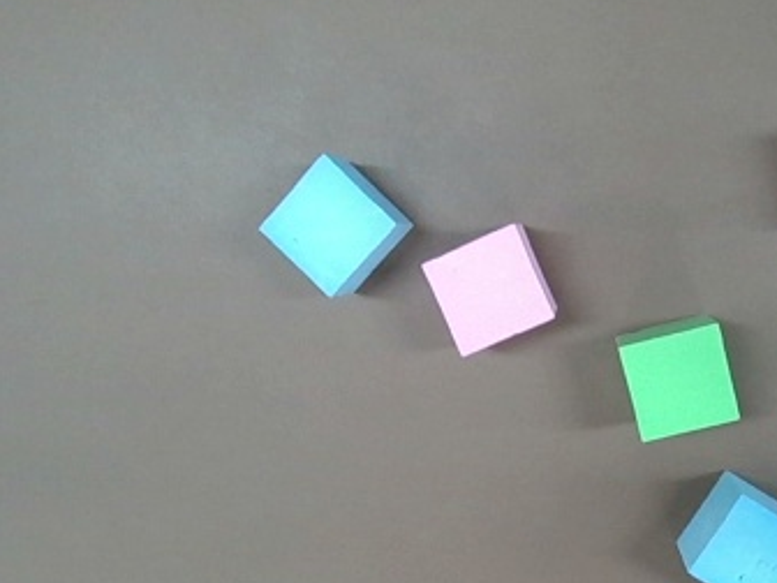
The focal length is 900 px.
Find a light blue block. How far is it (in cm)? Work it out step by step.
Pixel: (338, 227)
Endpoints: (294, 187), (377, 265)
Size in pixels = sqrt((377 - 294)^2 + (265 - 187)^2) = 114 px
Physical size: about 6.6 cm
Depth = focal length * physical size / size in pixels = 900 * 6.6 / 114 = 52.1 cm
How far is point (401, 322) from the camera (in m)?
0.599
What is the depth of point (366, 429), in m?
0.614
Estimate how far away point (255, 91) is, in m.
0.574
